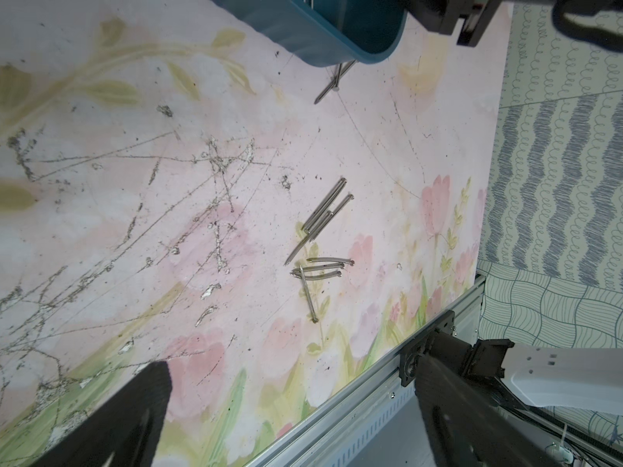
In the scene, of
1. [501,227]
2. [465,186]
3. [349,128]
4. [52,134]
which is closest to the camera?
[52,134]

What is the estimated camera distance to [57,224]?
5.50 inches

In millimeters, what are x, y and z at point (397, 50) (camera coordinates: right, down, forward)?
(103, -207, 320)

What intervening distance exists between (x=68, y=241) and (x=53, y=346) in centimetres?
6.1

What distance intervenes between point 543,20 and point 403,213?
0.55 m

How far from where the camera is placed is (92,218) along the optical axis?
15.0 cm

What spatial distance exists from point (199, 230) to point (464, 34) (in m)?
0.23

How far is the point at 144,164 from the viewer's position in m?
0.16

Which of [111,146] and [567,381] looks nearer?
[111,146]

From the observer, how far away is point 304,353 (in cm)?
30.3

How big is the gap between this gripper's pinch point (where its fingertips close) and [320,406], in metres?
0.29

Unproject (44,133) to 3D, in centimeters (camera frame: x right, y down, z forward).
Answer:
(-14.4, -5.1, 12.9)

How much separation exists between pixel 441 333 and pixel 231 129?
0.51m

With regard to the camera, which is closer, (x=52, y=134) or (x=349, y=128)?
(x=52, y=134)

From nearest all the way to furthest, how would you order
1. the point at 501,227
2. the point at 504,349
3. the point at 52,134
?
the point at 52,134
the point at 504,349
the point at 501,227

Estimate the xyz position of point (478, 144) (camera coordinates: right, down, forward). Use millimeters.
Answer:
(327, -166, 540)

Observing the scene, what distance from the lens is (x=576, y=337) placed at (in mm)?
625

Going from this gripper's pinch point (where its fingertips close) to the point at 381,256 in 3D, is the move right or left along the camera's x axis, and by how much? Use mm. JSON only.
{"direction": "right", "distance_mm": 104}

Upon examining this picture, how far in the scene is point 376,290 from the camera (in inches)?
15.09

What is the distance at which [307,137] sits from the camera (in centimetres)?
25.1

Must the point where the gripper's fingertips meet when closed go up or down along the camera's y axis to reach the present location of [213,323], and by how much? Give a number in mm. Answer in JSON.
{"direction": "down", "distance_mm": 23}

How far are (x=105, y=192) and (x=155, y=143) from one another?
42mm

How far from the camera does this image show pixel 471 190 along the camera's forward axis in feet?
1.84

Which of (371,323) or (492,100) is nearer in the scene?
(371,323)

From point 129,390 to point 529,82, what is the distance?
82.7 centimetres

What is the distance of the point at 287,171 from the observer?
0.794 ft

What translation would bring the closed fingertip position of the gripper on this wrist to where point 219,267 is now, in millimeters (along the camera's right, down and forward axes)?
(-70, -22, 117)
